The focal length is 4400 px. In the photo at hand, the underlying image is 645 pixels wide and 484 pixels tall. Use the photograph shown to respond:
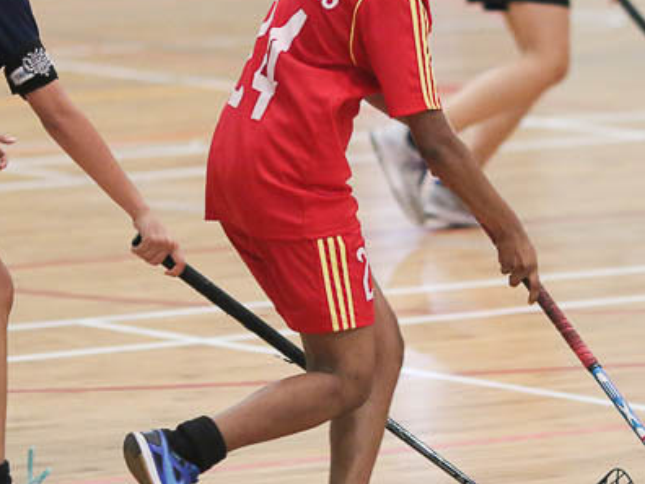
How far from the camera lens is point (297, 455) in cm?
1053

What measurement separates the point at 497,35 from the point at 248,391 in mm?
14852

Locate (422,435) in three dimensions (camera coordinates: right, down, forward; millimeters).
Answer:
(246, 476, 10813)

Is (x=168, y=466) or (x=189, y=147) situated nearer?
(x=168, y=466)

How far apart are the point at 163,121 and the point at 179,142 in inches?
47.1

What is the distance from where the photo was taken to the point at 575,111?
2070cm

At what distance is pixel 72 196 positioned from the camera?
56.4 feet

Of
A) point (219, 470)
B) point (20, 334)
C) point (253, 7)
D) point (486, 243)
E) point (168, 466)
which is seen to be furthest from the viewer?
point (253, 7)

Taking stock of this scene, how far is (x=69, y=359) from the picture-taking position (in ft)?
40.8

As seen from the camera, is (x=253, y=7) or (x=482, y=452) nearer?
(x=482, y=452)

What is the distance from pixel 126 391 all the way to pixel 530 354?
4.35 ft

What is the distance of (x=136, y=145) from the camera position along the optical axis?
19302 mm

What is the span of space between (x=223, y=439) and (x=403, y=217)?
8054 mm

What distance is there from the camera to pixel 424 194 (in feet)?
53.4

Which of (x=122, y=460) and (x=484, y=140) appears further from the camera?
(x=484, y=140)

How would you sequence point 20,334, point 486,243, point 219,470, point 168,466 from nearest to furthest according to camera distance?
point 168,466 < point 219,470 < point 20,334 < point 486,243

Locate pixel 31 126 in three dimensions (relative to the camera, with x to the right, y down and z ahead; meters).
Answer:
(-1.35, -0.54, 20.34)

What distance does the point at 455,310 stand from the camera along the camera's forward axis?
13.6 metres

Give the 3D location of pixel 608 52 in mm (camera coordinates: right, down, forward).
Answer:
(1614, -1067, 24837)

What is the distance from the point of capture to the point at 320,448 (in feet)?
34.9

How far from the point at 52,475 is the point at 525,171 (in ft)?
25.6

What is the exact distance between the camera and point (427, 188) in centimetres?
1632

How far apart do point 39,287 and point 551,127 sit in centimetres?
594
